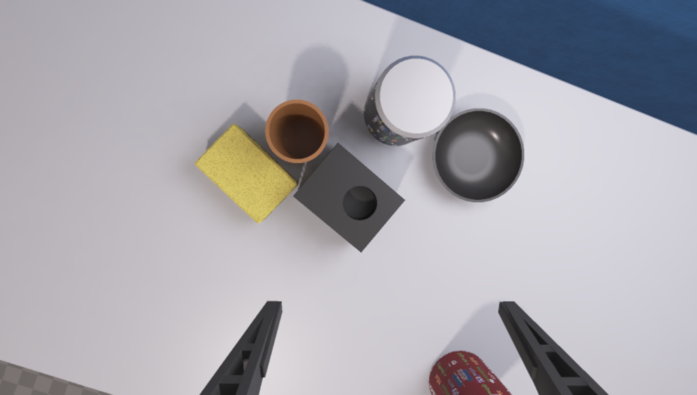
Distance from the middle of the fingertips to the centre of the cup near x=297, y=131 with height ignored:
9.2 cm
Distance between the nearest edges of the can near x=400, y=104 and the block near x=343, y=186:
3.6 cm
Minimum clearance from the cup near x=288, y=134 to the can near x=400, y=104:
4.5 cm
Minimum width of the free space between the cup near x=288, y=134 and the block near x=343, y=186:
0.6 cm
